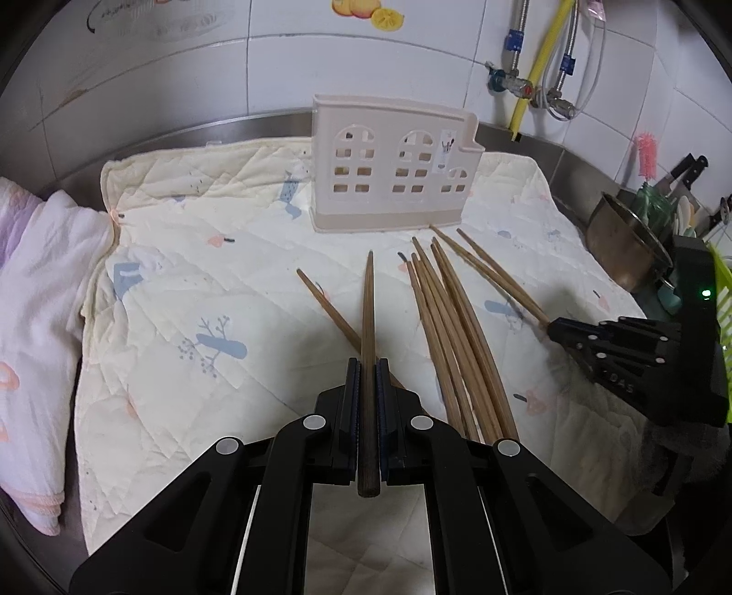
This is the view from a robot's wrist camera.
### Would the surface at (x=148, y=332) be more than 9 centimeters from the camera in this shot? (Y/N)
Y.

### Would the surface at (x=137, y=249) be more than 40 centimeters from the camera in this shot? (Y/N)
N.

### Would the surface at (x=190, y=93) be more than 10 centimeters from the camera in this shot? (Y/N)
Y.

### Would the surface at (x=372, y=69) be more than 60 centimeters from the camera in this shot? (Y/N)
N.

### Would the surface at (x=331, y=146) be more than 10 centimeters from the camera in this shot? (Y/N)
Y.

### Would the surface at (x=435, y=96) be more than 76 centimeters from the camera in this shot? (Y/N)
N.

